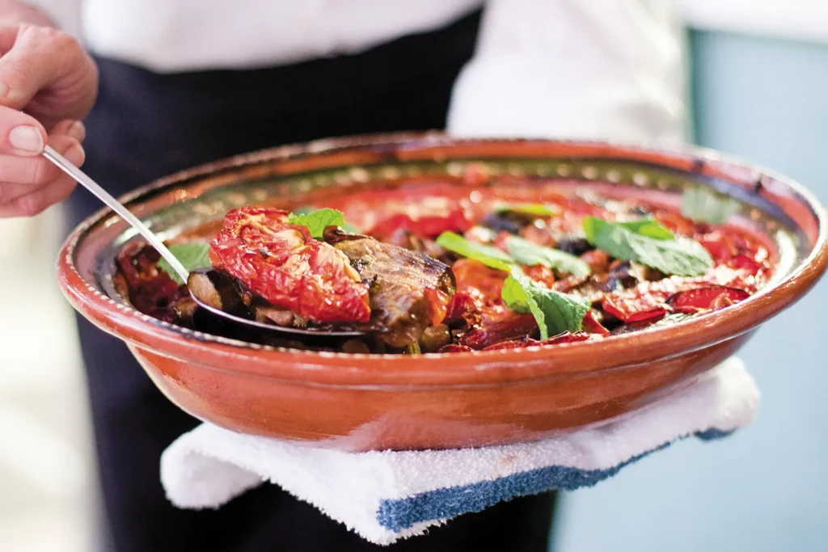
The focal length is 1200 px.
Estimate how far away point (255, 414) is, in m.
0.424
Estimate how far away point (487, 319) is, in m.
0.457
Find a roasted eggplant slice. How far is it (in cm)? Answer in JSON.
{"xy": [399, 285], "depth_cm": 42.6}
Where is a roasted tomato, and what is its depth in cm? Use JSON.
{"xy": [289, 267], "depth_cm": 43.0}
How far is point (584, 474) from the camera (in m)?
0.466
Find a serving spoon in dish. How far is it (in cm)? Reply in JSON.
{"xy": [194, 280], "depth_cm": 44.6}
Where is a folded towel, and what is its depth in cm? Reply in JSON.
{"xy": [446, 474], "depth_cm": 42.6}
